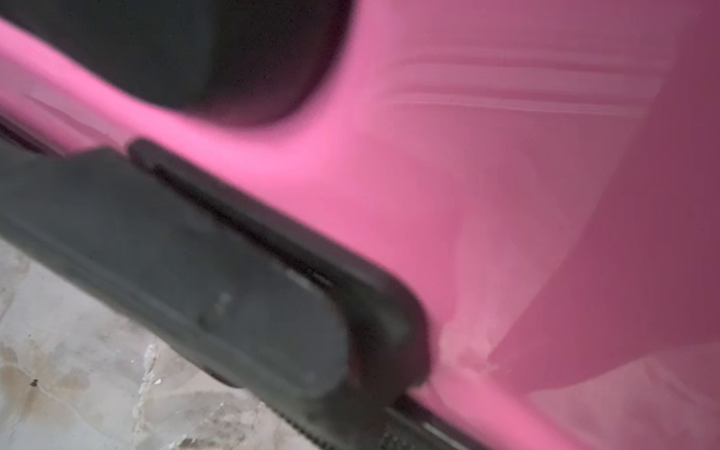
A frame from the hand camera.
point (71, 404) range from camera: 22.9 centimetres
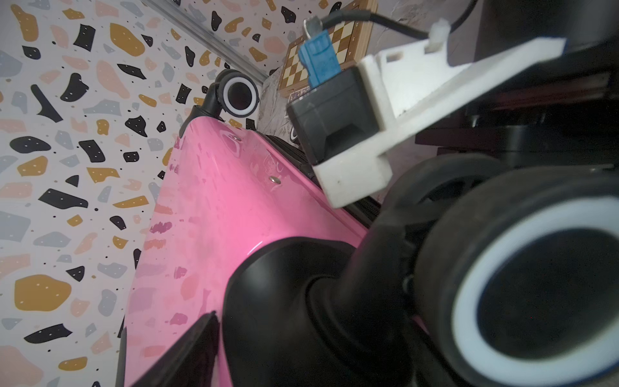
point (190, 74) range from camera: 57.9 centimetres
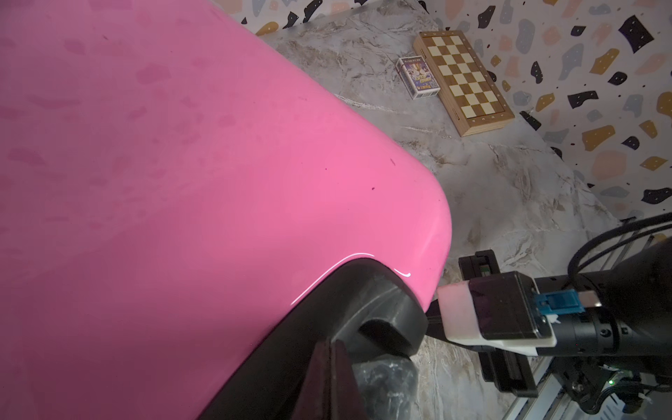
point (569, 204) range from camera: 47.9 centimetres
